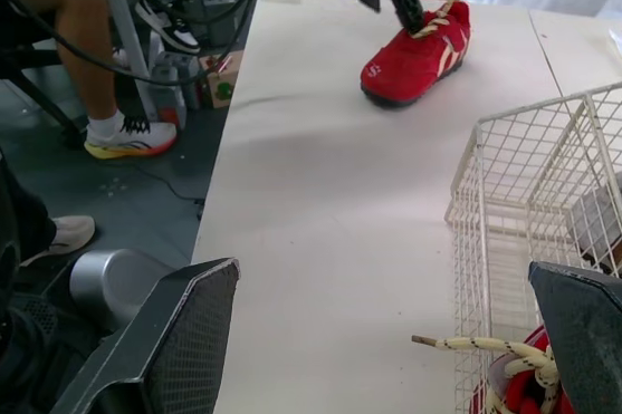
i wonder if the red shoe at <414, 61> is wider than 200 mm
no
Where along the depth axis is the red shoe at <414, 61>, counting from the camera in mm? No need to be exact. Just the number.
456
